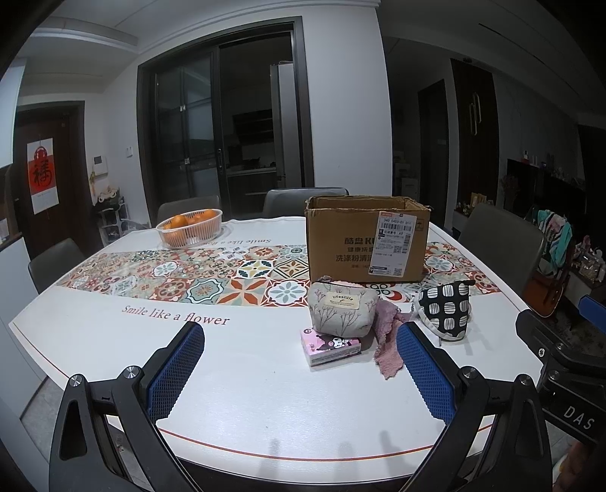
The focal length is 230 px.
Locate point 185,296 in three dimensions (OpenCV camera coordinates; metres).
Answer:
(-0.243, 0.082, 0.447)

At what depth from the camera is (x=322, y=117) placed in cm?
142.1

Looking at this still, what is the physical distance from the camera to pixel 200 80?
4.617 feet

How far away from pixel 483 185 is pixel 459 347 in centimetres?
284.8

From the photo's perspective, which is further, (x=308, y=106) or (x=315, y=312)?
(x=308, y=106)

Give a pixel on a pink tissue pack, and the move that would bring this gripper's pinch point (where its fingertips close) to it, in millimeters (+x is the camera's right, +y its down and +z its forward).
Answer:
(331,346), offset (40, 77, 144)

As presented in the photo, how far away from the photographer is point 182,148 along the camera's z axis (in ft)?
5.533

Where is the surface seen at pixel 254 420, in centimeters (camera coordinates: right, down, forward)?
(-5.0, 18.0, 20.9)

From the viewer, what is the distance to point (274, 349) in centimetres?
31.2

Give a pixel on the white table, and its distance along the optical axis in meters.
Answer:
[114, 341], 0.307 meters

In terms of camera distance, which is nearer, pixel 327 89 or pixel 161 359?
pixel 161 359

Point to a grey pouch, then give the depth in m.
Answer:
(343, 312), 0.288 m

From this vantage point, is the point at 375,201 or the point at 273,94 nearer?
the point at 375,201

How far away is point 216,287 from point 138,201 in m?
1.992

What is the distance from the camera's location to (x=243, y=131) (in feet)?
10.774

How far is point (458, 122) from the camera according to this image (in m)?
1.843

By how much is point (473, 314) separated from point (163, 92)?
8.205 ft

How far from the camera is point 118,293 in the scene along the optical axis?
0.456m

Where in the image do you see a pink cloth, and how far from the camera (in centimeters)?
(386,339), 29.9 centimeters

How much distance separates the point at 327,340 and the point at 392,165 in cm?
158.7

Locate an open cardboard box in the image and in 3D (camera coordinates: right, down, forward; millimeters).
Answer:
(366, 238), at (119, -33, 404)

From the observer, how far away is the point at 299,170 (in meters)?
1.693

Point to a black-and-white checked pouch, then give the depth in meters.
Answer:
(447,310), 0.275 meters
